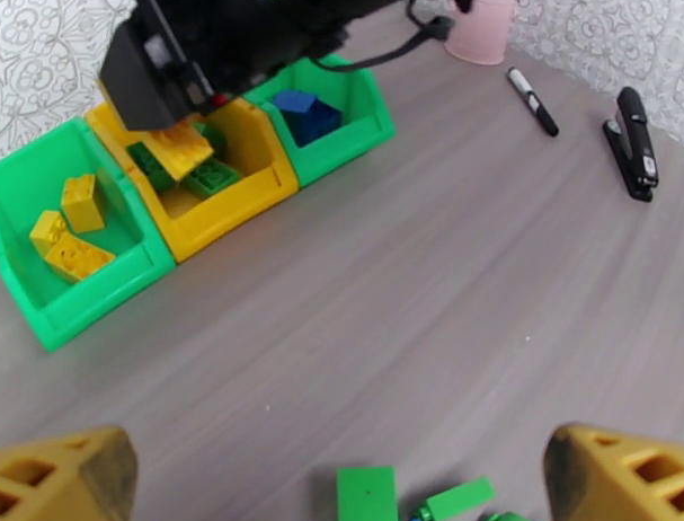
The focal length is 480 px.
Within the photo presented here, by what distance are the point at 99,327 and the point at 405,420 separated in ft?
0.769

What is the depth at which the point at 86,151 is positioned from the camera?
0.369m

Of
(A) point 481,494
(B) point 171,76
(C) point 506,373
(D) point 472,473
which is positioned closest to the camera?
(B) point 171,76

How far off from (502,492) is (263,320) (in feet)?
0.679

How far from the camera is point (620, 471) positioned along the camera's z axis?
67 mm

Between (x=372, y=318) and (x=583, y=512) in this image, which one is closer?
(x=583, y=512)

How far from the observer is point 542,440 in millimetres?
283

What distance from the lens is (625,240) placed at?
40.2 centimetres

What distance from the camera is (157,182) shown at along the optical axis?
0.399 metres

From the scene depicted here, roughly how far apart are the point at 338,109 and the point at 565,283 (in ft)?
0.915

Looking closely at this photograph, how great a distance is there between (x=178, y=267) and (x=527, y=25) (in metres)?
0.690

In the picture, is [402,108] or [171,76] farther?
[402,108]

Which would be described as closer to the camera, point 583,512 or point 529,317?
point 583,512

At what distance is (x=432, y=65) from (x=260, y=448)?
20.79 inches

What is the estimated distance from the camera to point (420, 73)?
1.901 ft

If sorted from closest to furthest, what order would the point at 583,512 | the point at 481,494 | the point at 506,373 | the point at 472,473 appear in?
1. the point at 583,512
2. the point at 481,494
3. the point at 472,473
4. the point at 506,373

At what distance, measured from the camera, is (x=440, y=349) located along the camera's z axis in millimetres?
329

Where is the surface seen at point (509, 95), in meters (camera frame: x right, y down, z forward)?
(0.222, -0.213, 0.561)

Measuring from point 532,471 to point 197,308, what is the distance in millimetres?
267

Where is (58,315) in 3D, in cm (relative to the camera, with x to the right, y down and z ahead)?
(-19.8, 4.1, 28.3)

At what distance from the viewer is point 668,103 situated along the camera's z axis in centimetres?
57.2

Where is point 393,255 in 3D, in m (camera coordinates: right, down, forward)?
(0.042, -0.004, 0.383)

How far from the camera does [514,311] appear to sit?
350mm
